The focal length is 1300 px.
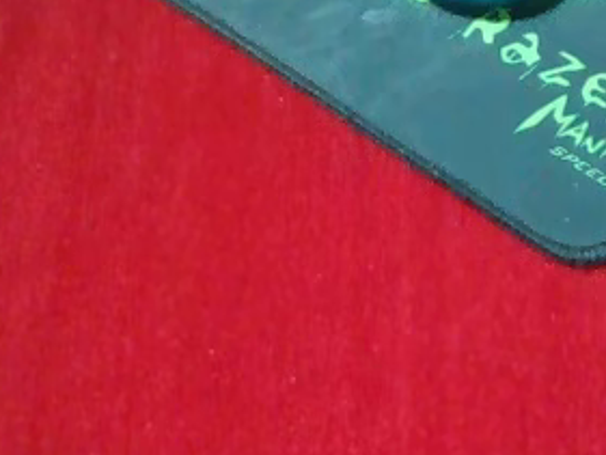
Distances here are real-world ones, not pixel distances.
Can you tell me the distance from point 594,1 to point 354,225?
0.390 feet

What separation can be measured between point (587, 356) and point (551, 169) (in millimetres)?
66

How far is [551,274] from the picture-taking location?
39.0 centimetres

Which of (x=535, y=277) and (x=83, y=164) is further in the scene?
(x=83, y=164)

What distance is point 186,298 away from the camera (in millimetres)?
398

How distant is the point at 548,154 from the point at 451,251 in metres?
0.046

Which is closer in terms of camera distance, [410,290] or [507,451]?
[507,451]

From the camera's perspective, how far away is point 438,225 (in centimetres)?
40.4

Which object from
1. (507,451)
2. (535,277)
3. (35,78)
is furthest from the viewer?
(35,78)

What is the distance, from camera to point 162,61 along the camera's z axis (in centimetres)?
45.0

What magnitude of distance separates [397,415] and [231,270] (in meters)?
0.071

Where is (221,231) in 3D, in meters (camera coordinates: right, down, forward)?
(-0.025, 0.001, 0.410)

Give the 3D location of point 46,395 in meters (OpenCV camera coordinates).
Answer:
(-0.074, 0.049, 0.385)

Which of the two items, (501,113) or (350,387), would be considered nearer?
(350,387)

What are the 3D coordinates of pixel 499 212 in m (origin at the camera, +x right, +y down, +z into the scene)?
(0.061, -0.005, 0.402)

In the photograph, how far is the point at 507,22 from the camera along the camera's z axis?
443 mm

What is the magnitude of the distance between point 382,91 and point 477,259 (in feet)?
0.232

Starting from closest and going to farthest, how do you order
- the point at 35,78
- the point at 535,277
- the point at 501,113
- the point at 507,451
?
1. the point at 507,451
2. the point at 535,277
3. the point at 501,113
4. the point at 35,78

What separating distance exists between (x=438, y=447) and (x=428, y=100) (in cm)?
12.2

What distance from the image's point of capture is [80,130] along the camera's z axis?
17.23 inches

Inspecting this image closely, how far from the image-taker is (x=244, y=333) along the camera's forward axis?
390 millimetres

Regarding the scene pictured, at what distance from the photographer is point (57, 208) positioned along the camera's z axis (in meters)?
0.421

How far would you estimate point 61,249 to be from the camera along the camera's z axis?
413 mm
